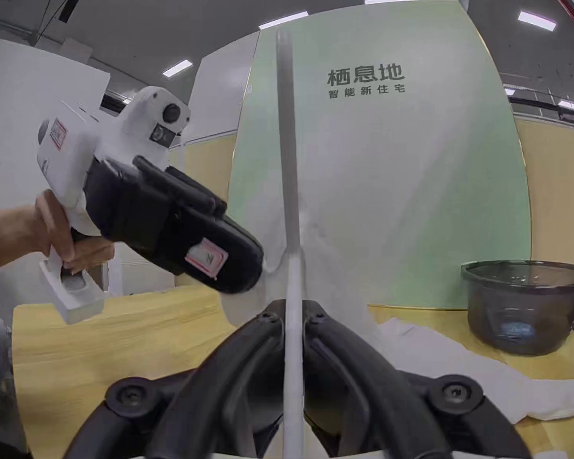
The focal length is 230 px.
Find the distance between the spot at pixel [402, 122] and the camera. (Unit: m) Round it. Approximately 0.64 m.
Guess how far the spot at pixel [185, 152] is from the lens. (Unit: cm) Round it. 111 cm, roughly.
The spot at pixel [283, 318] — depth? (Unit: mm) Depth: 93 mm.
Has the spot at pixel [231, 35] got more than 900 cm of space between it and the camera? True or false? false
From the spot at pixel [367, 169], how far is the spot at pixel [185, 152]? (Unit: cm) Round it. Best guess: 95 cm.
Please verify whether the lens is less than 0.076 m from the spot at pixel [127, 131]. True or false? false
